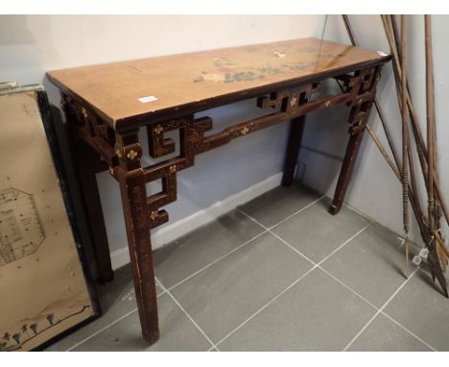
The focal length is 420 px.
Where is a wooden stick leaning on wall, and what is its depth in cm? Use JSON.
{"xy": [405, 136], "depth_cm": 195.1}
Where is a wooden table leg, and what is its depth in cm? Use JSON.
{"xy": [140, 249], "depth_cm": 141.1}
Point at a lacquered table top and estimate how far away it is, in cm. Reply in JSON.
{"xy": [203, 76], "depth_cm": 149.6}
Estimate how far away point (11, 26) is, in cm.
133.4
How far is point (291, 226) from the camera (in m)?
2.375
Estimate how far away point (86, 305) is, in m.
1.705
